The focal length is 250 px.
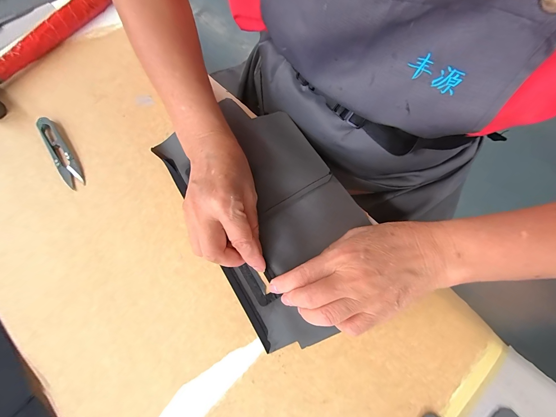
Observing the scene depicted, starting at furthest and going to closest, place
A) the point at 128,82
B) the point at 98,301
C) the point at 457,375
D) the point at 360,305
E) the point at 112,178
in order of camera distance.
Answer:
the point at 128,82
the point at 112,178
the point at 98,301
the point at 457,375
the point at 360,305

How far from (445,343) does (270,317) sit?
174mm

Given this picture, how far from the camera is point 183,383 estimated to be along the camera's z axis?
0.803 feet

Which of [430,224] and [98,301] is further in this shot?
[98,301]

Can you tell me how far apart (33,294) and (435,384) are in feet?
1.355

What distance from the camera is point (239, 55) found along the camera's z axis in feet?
4.251

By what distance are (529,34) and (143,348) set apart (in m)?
0.384

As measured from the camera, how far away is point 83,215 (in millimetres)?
290

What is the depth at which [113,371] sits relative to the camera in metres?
0.247

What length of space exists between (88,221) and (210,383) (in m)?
0.219

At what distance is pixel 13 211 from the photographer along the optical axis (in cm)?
29.6

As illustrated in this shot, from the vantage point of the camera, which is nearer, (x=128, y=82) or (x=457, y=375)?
(x=457, y=375)

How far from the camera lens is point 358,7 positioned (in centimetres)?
16.3

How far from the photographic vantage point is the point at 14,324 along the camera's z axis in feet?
0.850

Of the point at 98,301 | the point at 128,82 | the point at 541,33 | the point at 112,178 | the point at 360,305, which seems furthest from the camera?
the point at 128,82

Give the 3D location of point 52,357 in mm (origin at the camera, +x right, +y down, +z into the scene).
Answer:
(-224, 147, 251)

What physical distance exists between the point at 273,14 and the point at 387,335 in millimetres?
318

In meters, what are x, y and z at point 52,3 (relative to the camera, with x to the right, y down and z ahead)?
(-0.326, -0.296, 0.364)

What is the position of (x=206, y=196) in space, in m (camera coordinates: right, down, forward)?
(-0.062, -0.010, 0.218)

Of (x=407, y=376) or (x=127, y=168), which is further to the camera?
(x=127, y=168)

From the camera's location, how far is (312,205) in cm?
28.8

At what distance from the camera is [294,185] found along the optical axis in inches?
11.61

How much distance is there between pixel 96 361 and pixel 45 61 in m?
0.388
